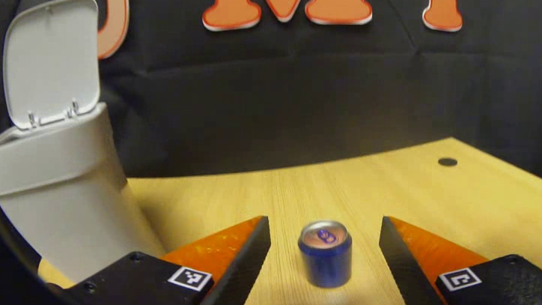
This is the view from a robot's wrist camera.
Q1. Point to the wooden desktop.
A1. [503, 207]

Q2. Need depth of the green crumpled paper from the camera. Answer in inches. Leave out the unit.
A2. not visible

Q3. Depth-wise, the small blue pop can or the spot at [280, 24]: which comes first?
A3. small blue pop can

